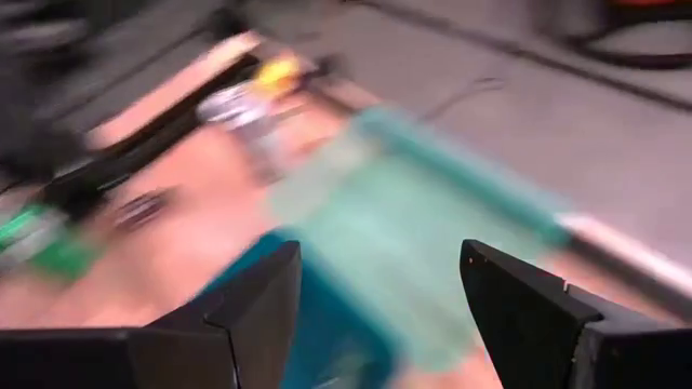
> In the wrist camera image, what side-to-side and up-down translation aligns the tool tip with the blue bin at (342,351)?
left: 2.1 cm, down: 20.2 cm
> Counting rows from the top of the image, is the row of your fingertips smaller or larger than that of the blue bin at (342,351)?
smaller
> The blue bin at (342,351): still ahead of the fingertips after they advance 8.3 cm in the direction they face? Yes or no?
yes
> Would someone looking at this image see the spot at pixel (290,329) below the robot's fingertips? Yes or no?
yes
